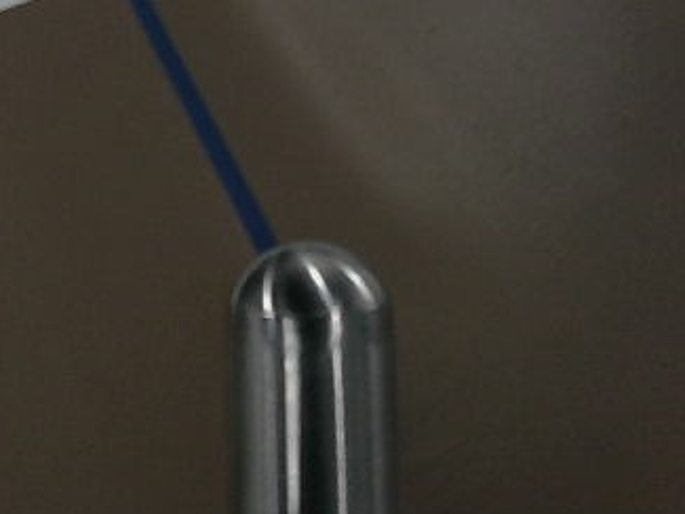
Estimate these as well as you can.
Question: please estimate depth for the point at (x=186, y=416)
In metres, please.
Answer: The camera is 0.382 m from the point at (x=186, y=416).

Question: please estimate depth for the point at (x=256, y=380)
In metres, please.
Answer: The camera is 0.146 m from the point at (x=256, y=380).

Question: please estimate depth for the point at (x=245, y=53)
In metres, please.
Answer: The camera is 0.463 m from the point at (x=245, y=53).

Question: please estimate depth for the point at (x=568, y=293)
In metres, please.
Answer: The camera is 0.399 m from the point at (x=568, y=293).

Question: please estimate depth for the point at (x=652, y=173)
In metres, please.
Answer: The camera is 0.423 m from the point at (x=652, y=173).

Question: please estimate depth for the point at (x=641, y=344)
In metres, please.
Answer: The camera is 0.389 m from the point at (x=641, y=344).

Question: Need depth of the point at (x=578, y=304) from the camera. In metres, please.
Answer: Its depth is about 0.397 m.

